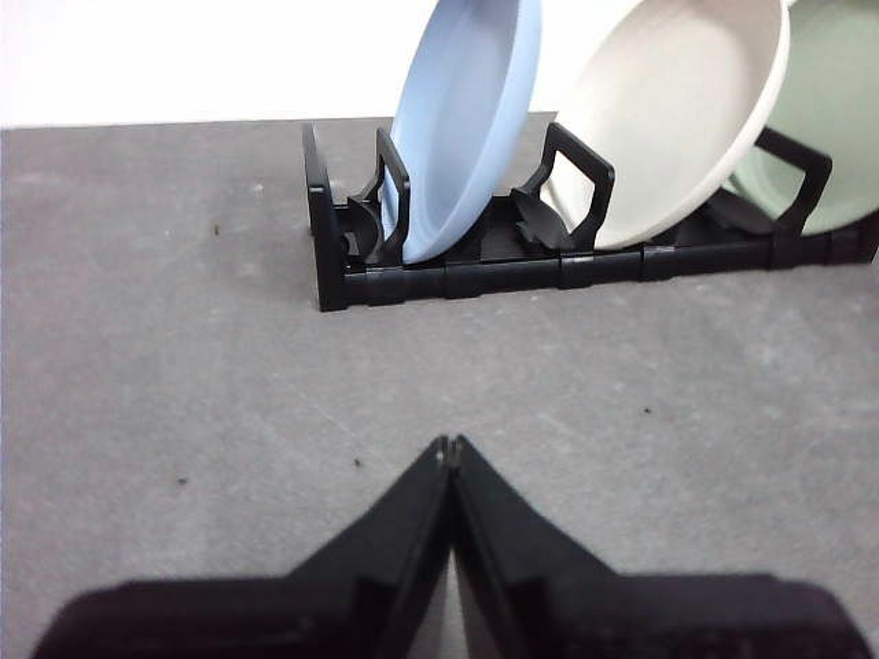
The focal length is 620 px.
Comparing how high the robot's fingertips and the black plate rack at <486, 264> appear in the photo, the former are lower.
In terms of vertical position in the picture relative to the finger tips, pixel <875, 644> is further down.
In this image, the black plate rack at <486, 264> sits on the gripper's right.
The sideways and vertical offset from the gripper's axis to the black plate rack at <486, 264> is 0.024 m to the right and 0.027 m down.
